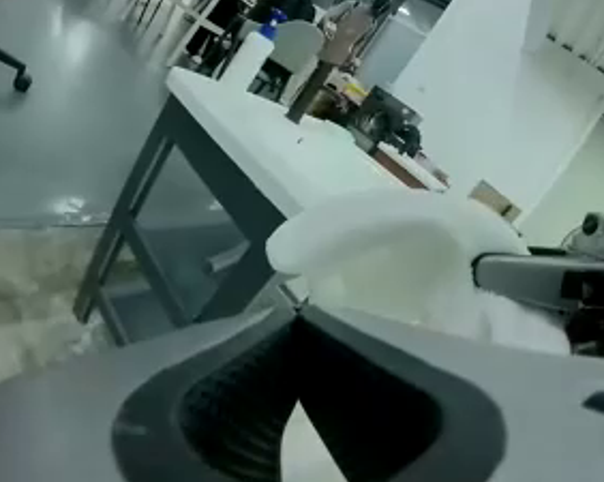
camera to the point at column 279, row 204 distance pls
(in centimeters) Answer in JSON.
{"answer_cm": 42.1}
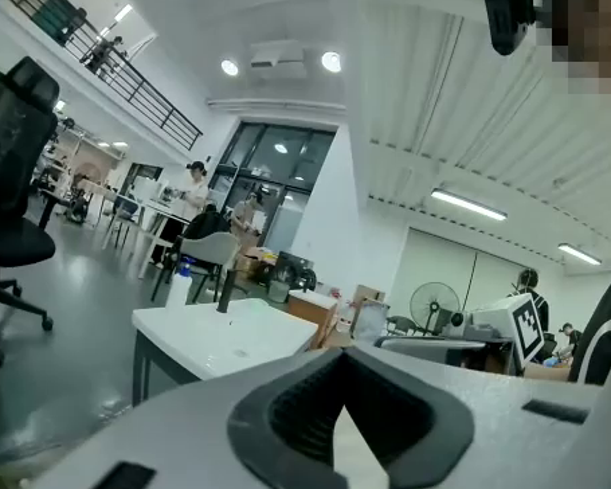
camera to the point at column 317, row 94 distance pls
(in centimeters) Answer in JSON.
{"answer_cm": 487.9}
